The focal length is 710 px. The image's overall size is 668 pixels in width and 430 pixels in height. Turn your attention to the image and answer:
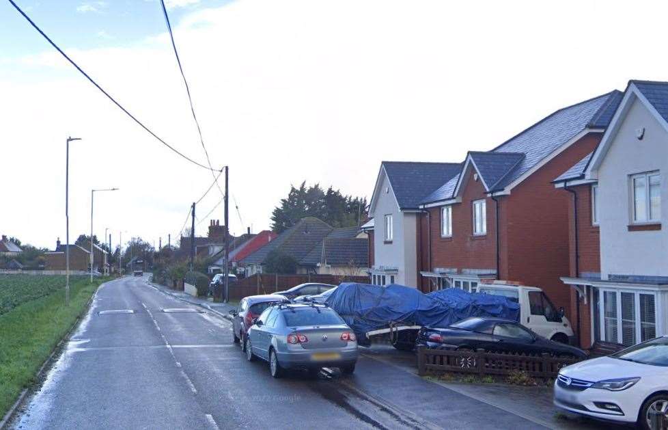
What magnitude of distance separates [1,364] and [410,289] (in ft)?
34.1

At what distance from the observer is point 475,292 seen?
65.5 feet

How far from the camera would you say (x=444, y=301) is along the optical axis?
19.2 m

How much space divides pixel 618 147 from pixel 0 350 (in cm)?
1606

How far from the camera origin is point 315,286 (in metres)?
33.4

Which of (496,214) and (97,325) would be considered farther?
(97,325)

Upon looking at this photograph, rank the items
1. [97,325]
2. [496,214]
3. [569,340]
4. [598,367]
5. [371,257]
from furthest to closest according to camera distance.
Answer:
[371,257] → [97,325] → [496,214] → [569,340] → [598,367]

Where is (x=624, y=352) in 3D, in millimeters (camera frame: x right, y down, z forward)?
(4594, 2170, 11297)

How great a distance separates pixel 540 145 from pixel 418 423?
1634 centimetres

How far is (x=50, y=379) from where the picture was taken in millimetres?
14914

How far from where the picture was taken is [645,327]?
16.3 m

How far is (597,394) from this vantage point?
9969 millimetres

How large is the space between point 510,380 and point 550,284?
9.31 metres

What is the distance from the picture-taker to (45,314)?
103 feet

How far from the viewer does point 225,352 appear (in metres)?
19.6

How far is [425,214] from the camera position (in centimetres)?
3061

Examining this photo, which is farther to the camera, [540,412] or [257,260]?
[257,260]

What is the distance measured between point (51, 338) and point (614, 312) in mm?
16099

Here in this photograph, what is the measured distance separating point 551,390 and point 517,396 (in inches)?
51.0

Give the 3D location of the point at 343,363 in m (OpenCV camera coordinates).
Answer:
(0.19, 3.01, 14.52)

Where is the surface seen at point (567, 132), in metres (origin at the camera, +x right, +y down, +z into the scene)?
(7.85, -2.75, 23.97)

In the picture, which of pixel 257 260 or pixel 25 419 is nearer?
pixel 25 419

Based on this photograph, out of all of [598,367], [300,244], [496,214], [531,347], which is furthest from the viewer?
[300,244]
